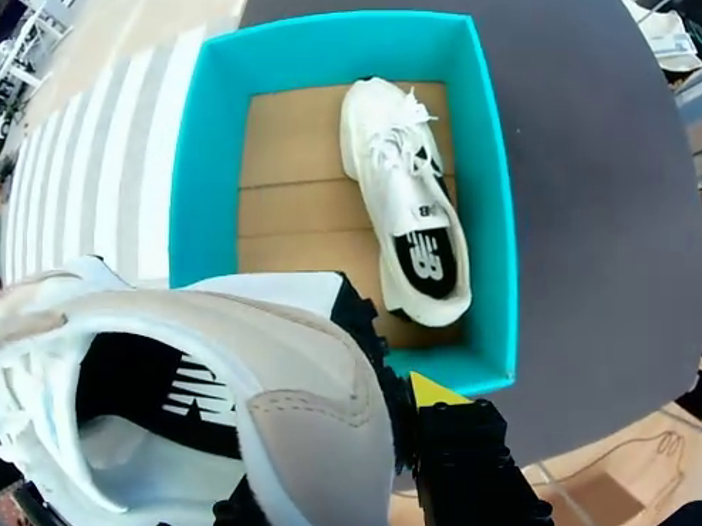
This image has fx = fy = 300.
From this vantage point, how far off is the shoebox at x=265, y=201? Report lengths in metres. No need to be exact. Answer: 0.36 metres.
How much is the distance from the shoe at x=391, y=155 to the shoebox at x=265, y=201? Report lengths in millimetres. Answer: 178 millimetres.
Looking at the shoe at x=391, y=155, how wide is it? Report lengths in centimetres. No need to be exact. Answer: 7 centimetres.
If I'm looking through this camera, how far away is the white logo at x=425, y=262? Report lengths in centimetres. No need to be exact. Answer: 32 centimetres.
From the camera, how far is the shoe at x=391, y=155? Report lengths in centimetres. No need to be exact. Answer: 28 centimetres.
